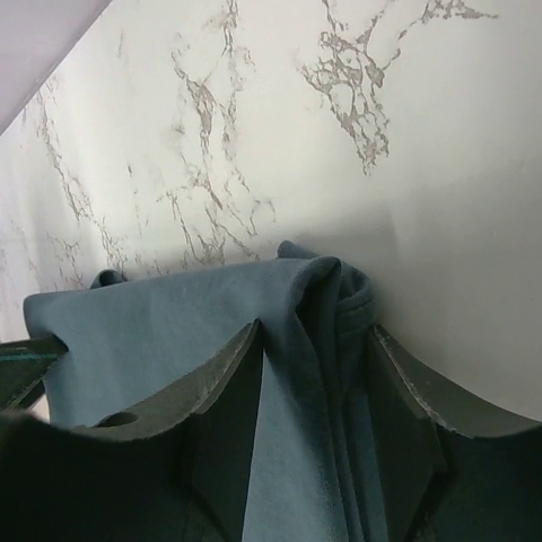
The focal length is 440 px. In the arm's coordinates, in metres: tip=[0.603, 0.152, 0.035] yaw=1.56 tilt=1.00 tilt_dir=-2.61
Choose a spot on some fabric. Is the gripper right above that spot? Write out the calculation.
Fabric: pixel (133, 335)
Spot straight below the gripper: (312, 333)
Offset right in the picture: about -0.105 m
Offset up in the picture: about -0.013 m
Picture right, in the arm's axes = (cos(yaw), sin(yaw)) = (cos(1.56), sin(1.56)) = (0.011, 1.000)
Picture up, in the arm's axes = (-sin(yaw), cos(yaw)) = (-1.000, 0.011)
Move = offset right * picture right + offset up * picture up = -0.105 * (0.011, 1.000) + (-0.013) * (-1.000, 0.011) = (0.012, -0.105) m
Target = tip + move = (0.603, 0.152) + (0.012, -0.105) = (0.615, 0.047) m
Distance to move = sqrt(0.012^2 + (-0.105)^2) = 0.106 m
Lined up (within 0.02 m)? 0.106 >= 0.02, so no
